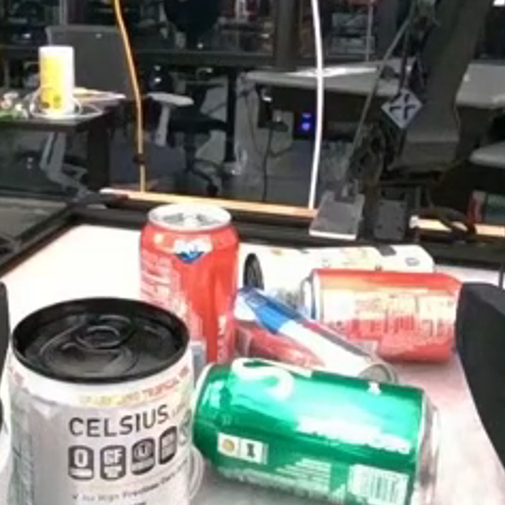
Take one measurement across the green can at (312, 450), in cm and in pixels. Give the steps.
True span ≈ 6.2 cm
Endpoints: (305, 495), (327, 373)
Apparent span = √((327 − 305)² + (495 − 373)²) = 124 px
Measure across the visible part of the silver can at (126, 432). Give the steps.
True span ≈ 5.4 cm
Endpoints: (13, 432), (188, 432)
Apparent span = 188 − 13 = 175 px
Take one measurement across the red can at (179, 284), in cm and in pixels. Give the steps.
True span ≈ 6.0 cm
Endpoints: (141, 284), (235, 284)
Apparent span = 235 − 141 = 94 px
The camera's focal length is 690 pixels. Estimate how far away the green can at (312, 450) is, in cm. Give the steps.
Depth = focal length × true span / apparent span = 690 × 6.2 / 124 = 34.5 cm
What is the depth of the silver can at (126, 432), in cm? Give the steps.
Depth = focal length × true span / apparent span = 690 × 5.4 / 175 = 21.3 cm
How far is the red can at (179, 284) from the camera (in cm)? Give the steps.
Depth = focal length × true span / apparent span = 690 × 6.0 / 94 = 44.0 cm
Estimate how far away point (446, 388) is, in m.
0.480
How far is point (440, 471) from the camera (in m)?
0.389
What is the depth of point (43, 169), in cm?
338.1
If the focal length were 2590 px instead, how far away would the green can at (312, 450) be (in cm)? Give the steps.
Depth = focal length × true span / apparent span = 2590 × 6.2 / 124 = 129.5 cm
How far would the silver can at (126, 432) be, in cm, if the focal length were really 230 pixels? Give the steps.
Depth = focal length × true span / apparent span = 230 × 5.4 / 175 = 7.1 cm
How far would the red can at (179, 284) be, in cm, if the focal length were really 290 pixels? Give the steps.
Depth = focal length × true span / apparent span = 290 × 6.0 / 94 = 18.5 cm
